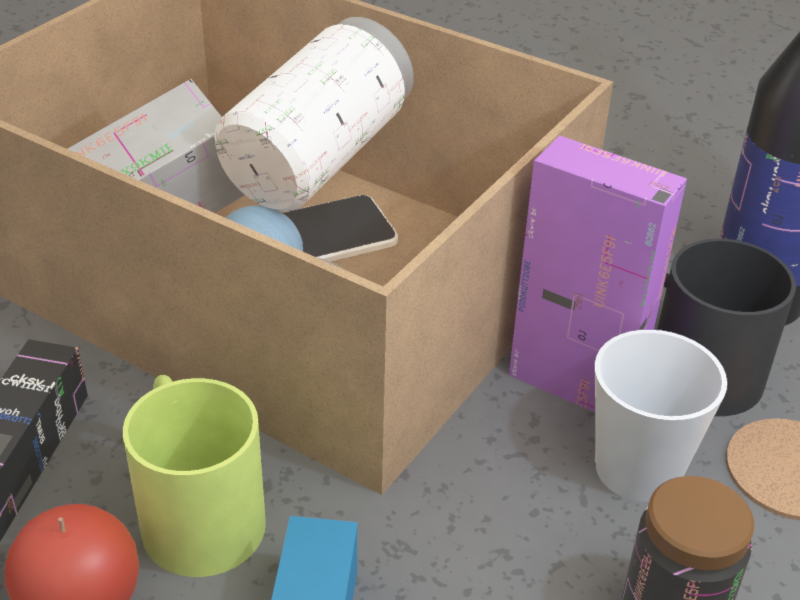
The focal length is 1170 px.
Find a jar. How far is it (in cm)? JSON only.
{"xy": [690, 543], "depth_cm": 62.0}
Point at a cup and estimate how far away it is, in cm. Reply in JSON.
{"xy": [656, 388], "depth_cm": 78.6}
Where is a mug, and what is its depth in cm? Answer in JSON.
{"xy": [205, 501], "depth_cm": 67.3}
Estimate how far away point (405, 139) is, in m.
0.992
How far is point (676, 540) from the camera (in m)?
0.622
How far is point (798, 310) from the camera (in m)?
0.910
